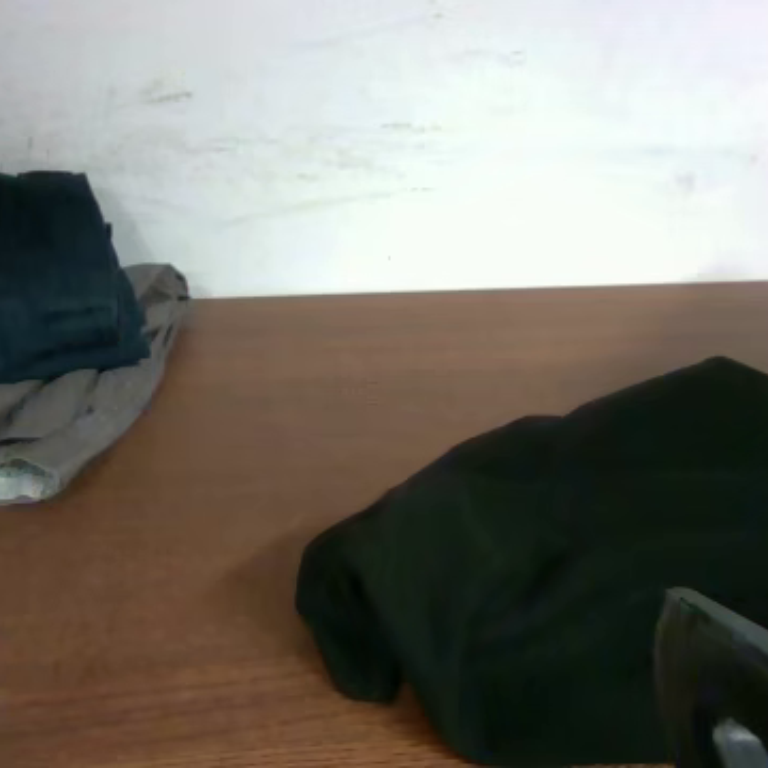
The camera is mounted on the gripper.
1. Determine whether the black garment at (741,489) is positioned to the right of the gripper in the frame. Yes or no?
yes
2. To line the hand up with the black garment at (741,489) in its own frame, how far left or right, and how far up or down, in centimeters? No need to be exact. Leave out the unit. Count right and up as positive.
[21, -13]
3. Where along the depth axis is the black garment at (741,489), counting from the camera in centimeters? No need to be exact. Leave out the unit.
35
